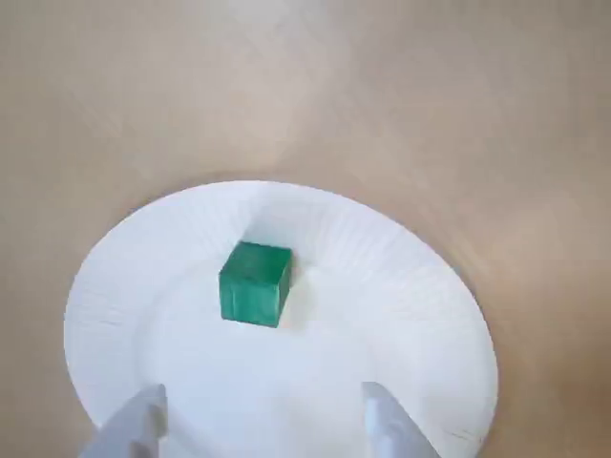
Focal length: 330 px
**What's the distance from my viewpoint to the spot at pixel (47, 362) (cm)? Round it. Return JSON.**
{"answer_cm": 18}

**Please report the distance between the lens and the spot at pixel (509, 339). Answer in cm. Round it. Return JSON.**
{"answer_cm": 15}

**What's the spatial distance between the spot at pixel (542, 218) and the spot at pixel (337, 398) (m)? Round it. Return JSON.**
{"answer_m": 0.12}

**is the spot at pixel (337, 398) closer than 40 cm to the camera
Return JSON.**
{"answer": true}

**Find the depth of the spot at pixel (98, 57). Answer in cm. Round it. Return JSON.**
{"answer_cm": 11}

